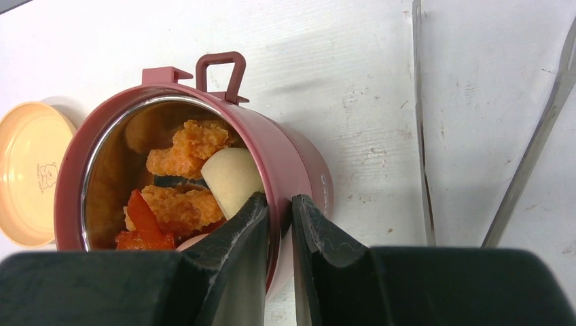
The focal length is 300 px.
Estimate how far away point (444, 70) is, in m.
0.25
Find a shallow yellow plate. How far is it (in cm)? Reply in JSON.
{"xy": [37, 130], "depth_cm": 42.4}
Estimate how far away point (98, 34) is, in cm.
39.4
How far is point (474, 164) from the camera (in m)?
0.24
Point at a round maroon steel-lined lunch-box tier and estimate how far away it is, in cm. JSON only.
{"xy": [134, 119], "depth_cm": 18.7}
